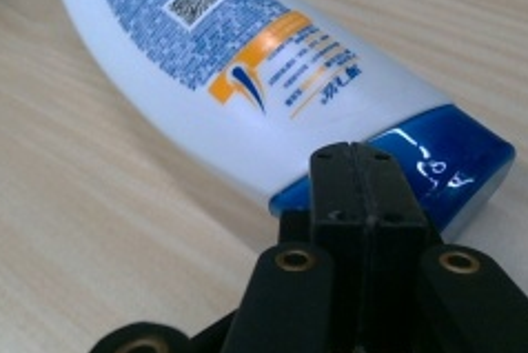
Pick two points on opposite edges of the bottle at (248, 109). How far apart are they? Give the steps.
Physical size ≈ 5.2 cm
Edge pixels: (213, 164), (314, 10)
Apparent size = √((314 - 213)² + (164 - 10)²) = 184 px
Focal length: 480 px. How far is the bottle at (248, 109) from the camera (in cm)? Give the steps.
Depth = focal length × physical size / apparent size = 480 × 5.2 / 184 = 13.6 cm
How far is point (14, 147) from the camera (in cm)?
16.9
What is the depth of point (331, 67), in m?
0.124
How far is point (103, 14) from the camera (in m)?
0.149
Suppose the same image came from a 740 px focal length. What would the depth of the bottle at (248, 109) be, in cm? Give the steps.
Depth = focal length × physical size / apparent size = 740 × 5.2 / 184 = 20.9 cm
